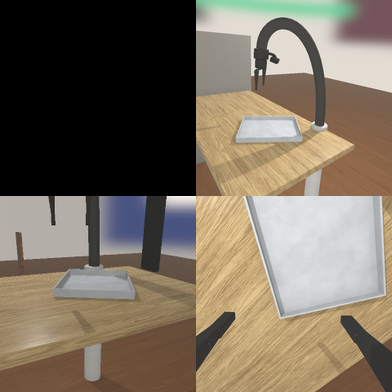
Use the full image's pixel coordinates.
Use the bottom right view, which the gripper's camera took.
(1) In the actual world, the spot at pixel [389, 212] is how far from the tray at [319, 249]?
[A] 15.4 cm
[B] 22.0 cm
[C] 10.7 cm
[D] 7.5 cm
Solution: [A]
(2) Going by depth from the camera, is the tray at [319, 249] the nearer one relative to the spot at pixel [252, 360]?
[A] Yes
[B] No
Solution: [A]
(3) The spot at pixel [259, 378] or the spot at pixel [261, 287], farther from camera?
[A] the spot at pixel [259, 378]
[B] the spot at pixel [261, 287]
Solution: [A]
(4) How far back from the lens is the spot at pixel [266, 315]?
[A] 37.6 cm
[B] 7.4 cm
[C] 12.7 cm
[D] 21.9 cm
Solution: [A]
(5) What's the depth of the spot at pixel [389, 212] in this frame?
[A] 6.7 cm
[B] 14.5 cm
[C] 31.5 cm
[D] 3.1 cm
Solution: [C]
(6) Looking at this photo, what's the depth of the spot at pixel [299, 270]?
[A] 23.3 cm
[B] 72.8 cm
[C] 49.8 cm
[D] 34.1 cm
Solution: [D]
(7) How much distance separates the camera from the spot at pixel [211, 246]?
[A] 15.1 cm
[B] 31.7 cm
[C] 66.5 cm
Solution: [B]
